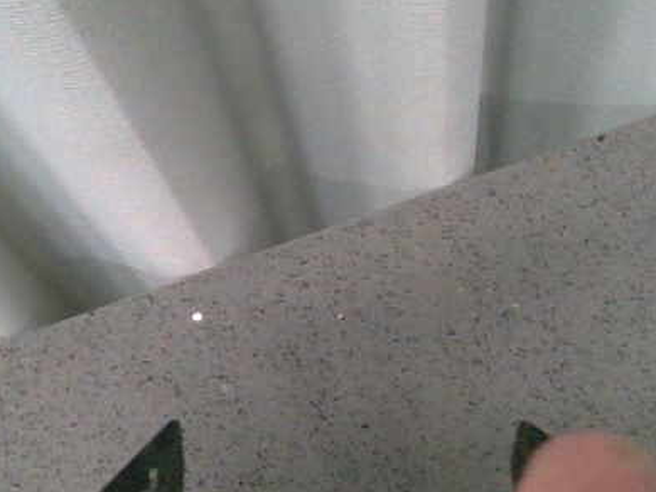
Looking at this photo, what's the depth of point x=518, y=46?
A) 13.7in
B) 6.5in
A
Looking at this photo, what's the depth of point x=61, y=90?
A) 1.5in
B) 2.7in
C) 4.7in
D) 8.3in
D
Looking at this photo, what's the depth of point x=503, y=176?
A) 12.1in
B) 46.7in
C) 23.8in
A
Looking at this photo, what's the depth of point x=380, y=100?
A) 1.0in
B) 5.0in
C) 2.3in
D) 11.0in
D
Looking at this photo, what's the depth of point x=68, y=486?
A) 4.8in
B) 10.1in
B
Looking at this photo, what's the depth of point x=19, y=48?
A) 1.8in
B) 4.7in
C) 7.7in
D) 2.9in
C
